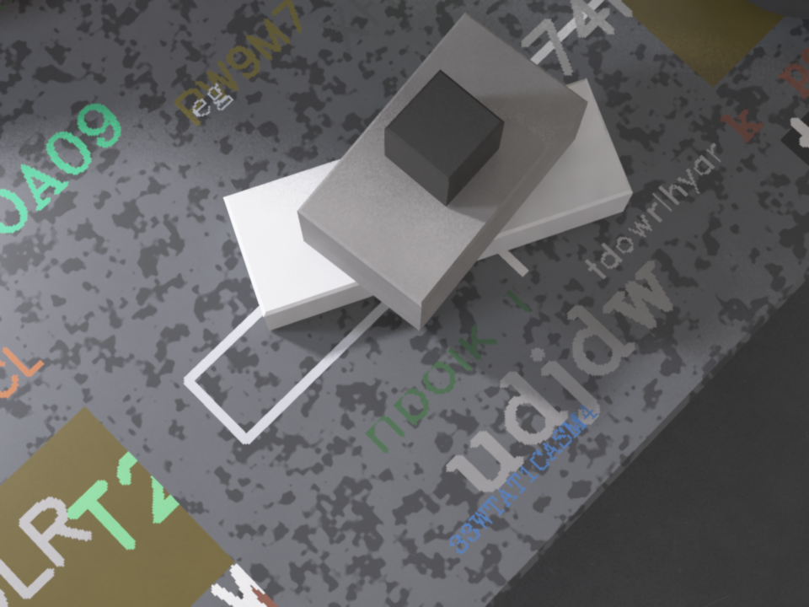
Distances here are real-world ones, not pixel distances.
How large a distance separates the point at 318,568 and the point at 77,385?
9.7 centimetres

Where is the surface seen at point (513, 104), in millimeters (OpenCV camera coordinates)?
(32, -58, 421)

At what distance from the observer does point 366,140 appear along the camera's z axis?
418mm

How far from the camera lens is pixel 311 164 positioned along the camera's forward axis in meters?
0.474

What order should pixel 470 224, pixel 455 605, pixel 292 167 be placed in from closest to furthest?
pixel 470 224, pixel 455 605, pixel 292 167

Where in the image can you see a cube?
(442, 137)

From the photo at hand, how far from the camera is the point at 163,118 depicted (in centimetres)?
47.8

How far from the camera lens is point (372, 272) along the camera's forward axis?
0.414 metres

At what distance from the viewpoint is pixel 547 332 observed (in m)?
0.462

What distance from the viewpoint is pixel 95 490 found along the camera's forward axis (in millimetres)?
449

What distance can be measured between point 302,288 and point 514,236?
0.069 metres

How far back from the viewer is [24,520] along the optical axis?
1.465ft

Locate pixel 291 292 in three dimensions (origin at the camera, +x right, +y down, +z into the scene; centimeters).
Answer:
(-3.5, -0.4, 44.2)

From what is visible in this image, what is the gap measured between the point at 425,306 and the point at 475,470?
2.60 inches

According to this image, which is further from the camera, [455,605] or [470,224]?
[455,605]

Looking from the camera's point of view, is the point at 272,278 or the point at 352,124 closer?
the point at 272,278

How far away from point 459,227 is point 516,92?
4.5 cm

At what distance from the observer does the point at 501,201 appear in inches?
16.29
